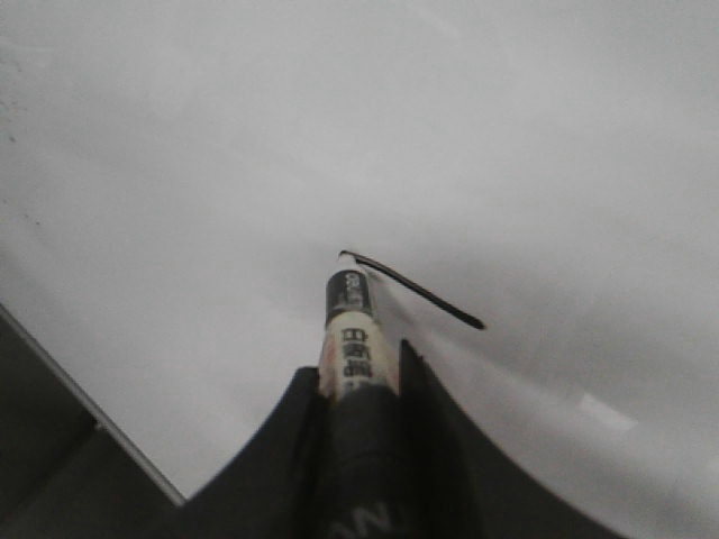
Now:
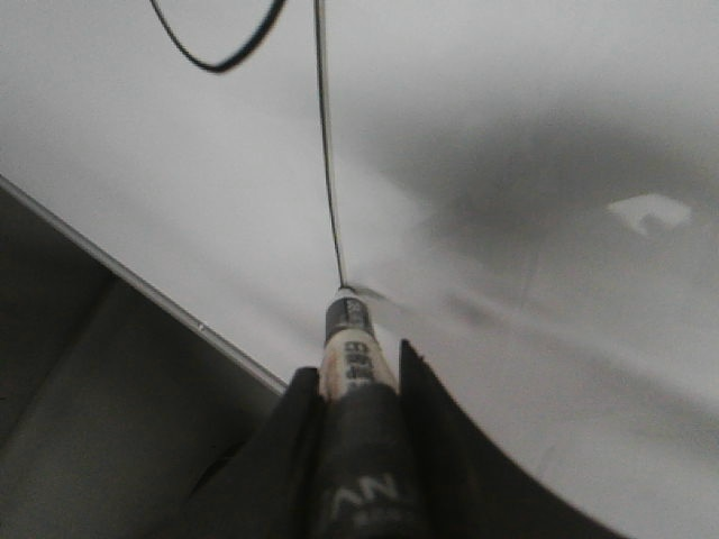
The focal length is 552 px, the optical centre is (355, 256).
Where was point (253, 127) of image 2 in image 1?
hidden
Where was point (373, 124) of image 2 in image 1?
hidden
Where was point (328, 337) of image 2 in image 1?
moved
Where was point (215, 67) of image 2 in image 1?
hidden
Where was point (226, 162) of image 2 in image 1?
hidden
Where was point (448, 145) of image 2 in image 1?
hidden
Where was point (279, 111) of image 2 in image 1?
hidden
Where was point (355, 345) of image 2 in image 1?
moved
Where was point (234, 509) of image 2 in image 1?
on the gripper
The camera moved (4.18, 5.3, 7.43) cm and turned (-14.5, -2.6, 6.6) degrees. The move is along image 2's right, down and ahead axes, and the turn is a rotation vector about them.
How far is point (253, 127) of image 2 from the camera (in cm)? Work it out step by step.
In image 1: hidden, so can't triangulate
Depth by eye ~ 19.2 cm
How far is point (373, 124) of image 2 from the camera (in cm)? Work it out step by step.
In image 1: hidden, so can't triangulate
Depth by eye ~ 15.7 cm
